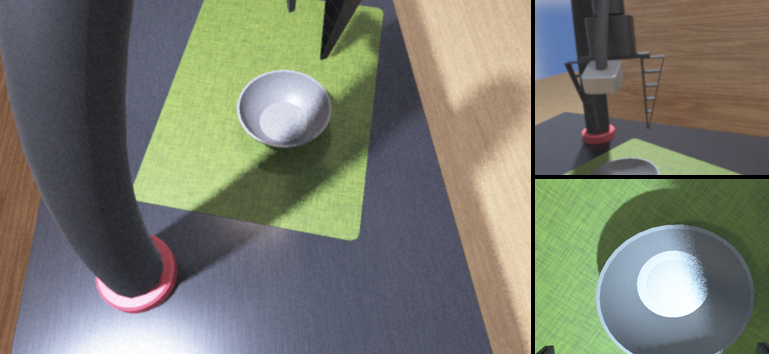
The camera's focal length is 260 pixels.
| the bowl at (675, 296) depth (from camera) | 9.6 inches. |
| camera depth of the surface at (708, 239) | 7.9 inches. |
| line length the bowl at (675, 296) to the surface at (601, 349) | 3.8 inches. |
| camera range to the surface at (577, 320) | 10.2 inches. |
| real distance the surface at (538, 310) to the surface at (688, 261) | 6.0 inches. |
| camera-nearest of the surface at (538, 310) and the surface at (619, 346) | The surface at (619, 346). |
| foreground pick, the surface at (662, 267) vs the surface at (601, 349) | The surface at (662, 267). |
